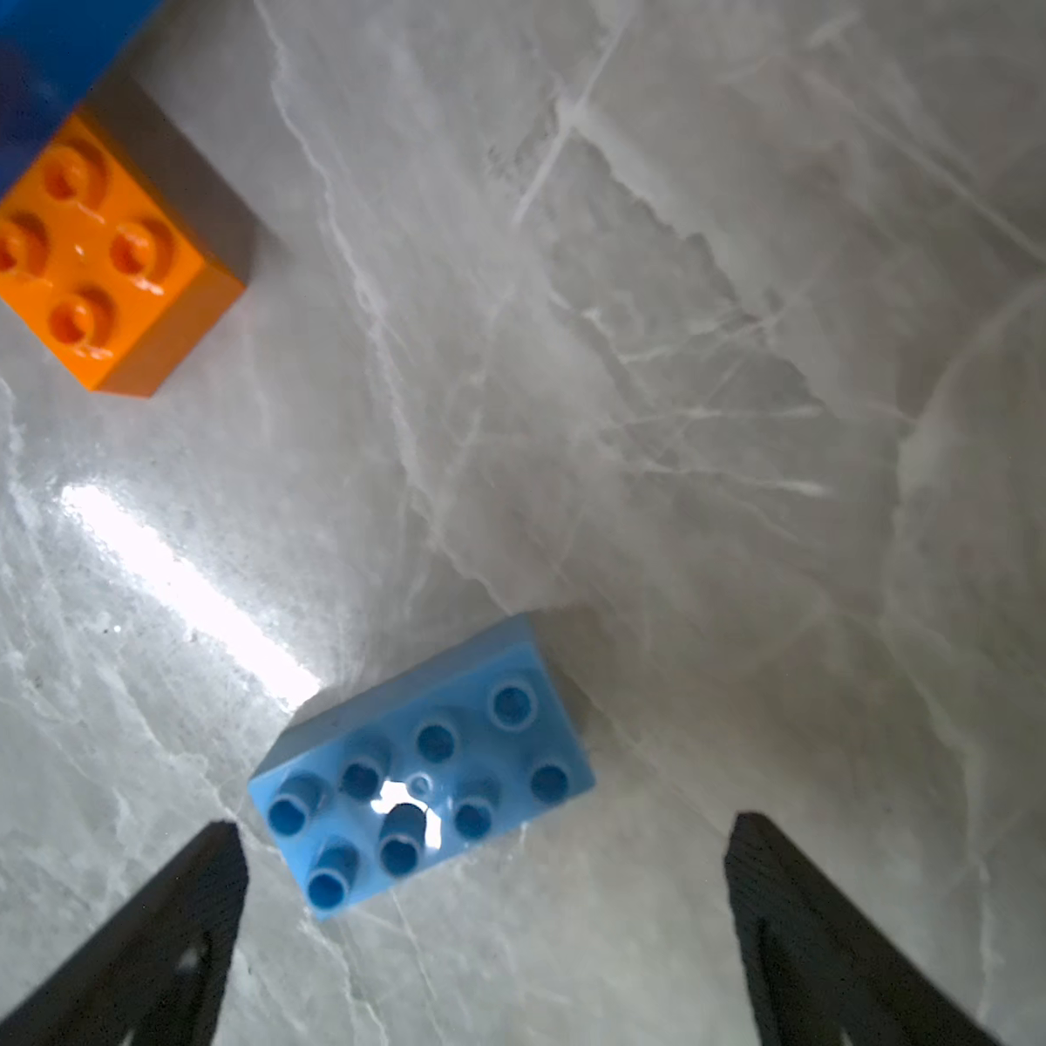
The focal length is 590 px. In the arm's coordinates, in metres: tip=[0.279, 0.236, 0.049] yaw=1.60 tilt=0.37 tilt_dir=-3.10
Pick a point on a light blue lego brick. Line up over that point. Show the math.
Light blue lego brick: pixel (416, 771)
Where the gripper would land: (477, 795)
Gap right in the picture ≈ -0.012 m
Gap up in the picture ≈ 0.004 m
Picture right, in the arm's axes = (cos(yaw), sin(yaw)) = (cos(1.60), sin(1.60)) = (-0.029, 1.000)
Picture up, in the arm's axes = (-sin(yaw), cos(yaw)) = (-1.000, -0.029)
Move = gap right * picture right + gap up * picture up = -0.012 * (-0.029, 1.000) + 0.004 * (-1.000, -0.029) = (-0.004, -0.012) m
Target = tip + move = (0.279, 0.236) + (-0.004, -0.012) = (0.275, 0.224) m
Length of the move = sqrt((-0.004)^2 + (-0.012)^2) = 0.013 m
Lined up before the move (within 0.02 m)? 0.013 < 0.02, so yes
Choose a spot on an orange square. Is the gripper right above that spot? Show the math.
Orange square: pixel (84, 252)
Where the gripper would land: (477, 795)
Gap right in the picture ≈ -0.071 m
Gap up in the picture ≈ 0.094 m
Picture right, in the arm's axes = (cos(yaw), sin(yaw)) = (cos(1.60), sin(1.60)) = (-0.029, 1.000)
Picture up, in the arm's axes = (-sin(yaw), cos(yaw)) = (-1.000, -0.029)
Move = gap right * picture right + gap up * picture up = -0.071 * (-0.029, 1.000) + 0.094 * (-1.000, -0.029) = (-0.092, -0.074) m
Target = tip + move = (0.279, 0.236) + (-0.092, -0.074) = (0.187, 0.162) m
Length of the move = sqrt((-0.092)^2 + (-0.074)^2) = 0.118 m
Lined up (within 0.02 m)? 0.118 >= 0.02, so no
